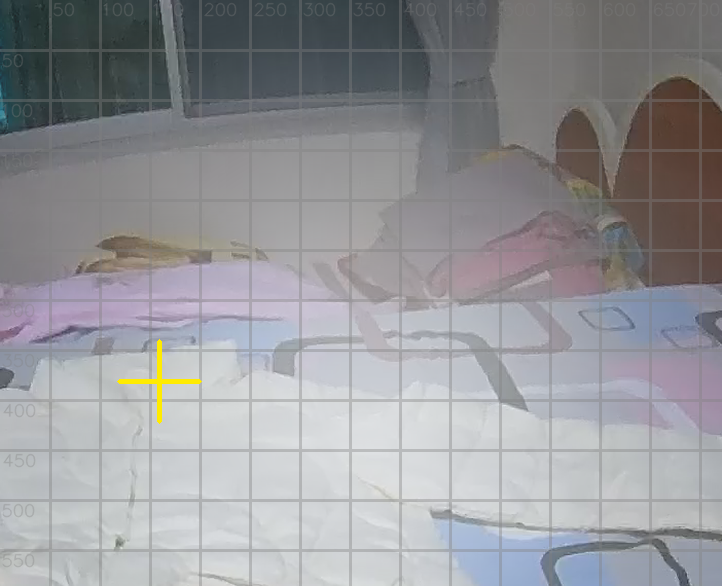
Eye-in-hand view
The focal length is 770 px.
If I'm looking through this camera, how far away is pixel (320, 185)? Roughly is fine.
8 feet

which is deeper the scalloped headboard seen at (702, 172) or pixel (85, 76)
Pixel (85, 76)

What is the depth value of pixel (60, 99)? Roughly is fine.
7 feet

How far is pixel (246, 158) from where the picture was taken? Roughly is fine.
7 feet

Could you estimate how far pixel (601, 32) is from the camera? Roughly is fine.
7 feet

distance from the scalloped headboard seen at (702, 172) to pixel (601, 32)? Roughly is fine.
2 feet

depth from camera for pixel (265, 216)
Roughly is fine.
7 feet

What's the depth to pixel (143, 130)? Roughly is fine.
7 feet

